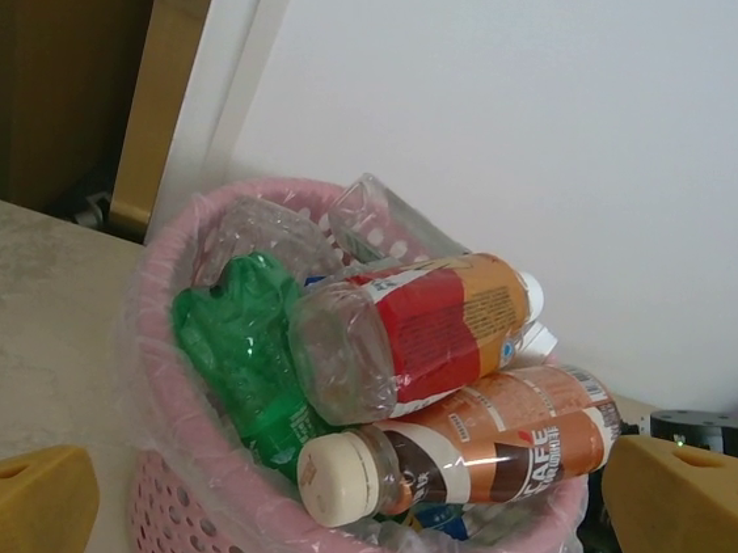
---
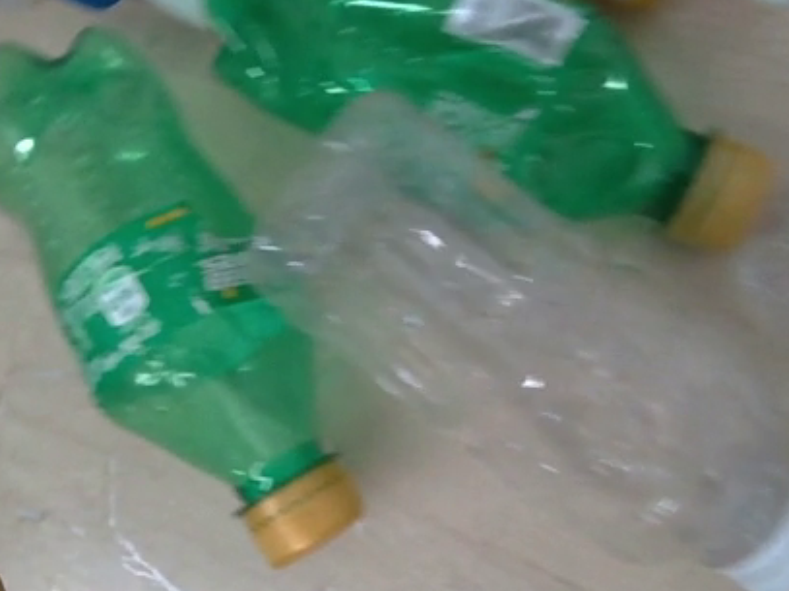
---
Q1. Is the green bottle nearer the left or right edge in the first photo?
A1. left

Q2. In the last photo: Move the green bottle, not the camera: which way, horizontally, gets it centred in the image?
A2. right

